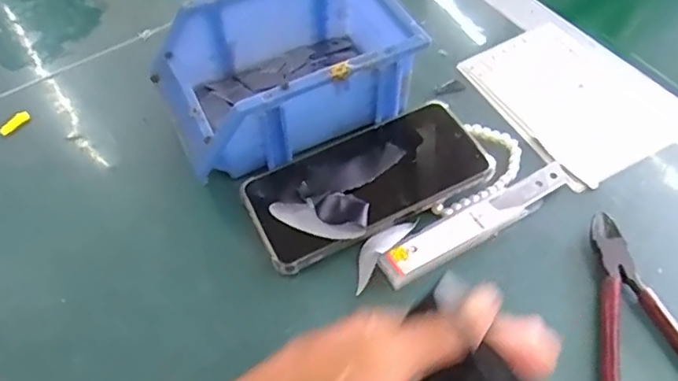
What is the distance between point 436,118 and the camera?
42.6 centimetres

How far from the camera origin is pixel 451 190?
393 millimetres

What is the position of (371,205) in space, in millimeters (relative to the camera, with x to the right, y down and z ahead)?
(22, 10, 378)

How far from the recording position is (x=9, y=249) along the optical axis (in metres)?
0.392

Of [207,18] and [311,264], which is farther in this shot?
[207,18]

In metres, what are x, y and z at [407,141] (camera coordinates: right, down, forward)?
(0.049, -0.036, 0.412)

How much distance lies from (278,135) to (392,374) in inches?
8.52

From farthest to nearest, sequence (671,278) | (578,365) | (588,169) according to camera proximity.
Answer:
(588,169) > (671,278) > (578,365)

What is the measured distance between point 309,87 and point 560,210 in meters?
0.193

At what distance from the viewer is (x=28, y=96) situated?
479mm

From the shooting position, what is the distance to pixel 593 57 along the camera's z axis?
49.0cm

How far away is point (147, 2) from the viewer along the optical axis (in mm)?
554

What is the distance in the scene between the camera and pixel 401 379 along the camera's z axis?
0.218 meters

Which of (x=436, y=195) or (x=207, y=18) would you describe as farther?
(x=207, y=18)

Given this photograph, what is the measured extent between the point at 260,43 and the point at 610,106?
0.289 meters

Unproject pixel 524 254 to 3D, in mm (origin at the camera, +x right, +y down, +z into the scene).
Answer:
(121, 42, 373)

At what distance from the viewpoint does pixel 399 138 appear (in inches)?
16.31

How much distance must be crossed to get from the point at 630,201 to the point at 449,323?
240 mm

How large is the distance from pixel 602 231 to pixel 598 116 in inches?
4.62

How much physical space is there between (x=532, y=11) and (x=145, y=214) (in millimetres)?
386

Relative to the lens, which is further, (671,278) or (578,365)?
(671,278)

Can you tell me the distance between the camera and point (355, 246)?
1.231ft

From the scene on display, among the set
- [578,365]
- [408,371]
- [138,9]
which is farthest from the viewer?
[138,9]
